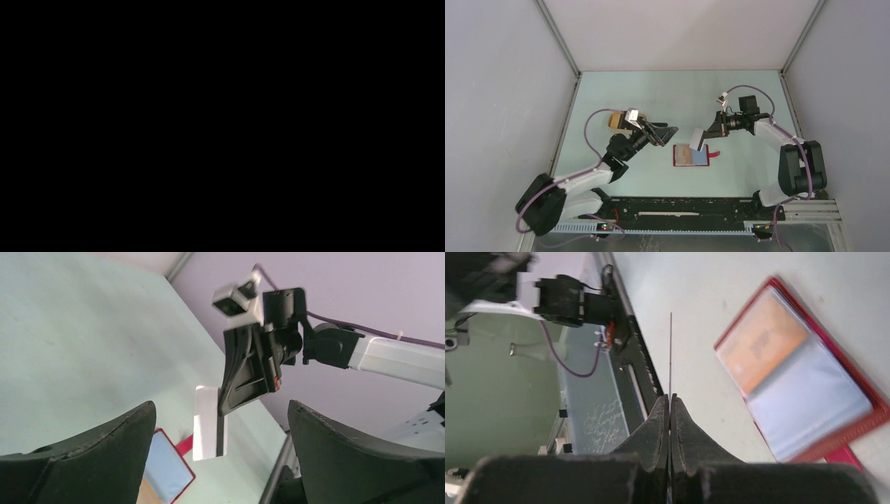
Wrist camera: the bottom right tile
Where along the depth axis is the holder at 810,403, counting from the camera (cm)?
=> Around 22.3cm
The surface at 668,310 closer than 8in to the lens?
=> No
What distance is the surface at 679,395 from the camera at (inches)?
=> Around 15.6in
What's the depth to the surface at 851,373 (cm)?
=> Around 20.4cm
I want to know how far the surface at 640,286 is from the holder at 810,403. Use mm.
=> Around 380mm
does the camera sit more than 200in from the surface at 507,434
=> No
